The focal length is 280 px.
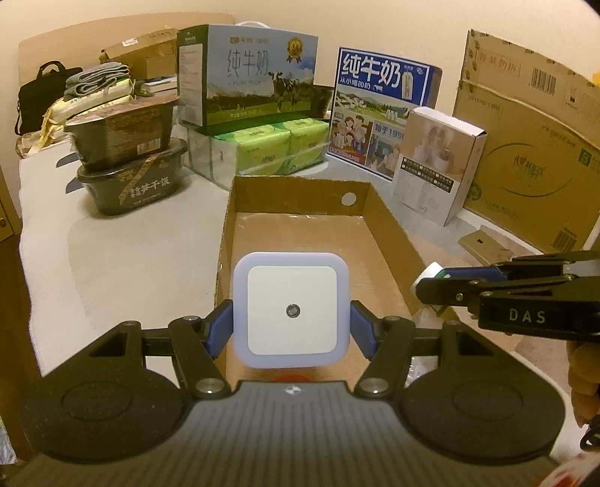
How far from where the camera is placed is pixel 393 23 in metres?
0.894

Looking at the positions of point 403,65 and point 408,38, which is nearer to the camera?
point 403,65

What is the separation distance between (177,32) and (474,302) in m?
0.593

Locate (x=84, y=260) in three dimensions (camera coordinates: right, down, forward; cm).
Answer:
(-29.3, 3.3, 31.2)

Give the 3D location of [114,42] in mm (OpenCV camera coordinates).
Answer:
(-867, -950, 897)

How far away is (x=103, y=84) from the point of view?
0.717 m

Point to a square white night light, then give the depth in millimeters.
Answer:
(291, 309), 139 millimeters

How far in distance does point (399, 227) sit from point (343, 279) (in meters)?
0.223

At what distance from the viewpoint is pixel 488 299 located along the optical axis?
0.115 m

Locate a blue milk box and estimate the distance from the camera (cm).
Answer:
[382, 108], 53.7 cm

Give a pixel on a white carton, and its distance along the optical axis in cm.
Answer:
[437,161], 43.3 cm

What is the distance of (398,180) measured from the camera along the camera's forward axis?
50.9cm

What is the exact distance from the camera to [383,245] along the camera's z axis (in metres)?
0.378

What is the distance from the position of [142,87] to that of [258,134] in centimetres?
86.5

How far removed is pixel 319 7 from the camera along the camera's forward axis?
1058mm

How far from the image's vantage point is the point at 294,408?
53 mm

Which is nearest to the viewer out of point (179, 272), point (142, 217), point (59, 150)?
point (179, 272)

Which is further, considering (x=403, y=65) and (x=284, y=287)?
(x=403, y=65)

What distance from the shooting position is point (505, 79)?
1.199 ft

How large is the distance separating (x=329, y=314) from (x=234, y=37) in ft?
1.491
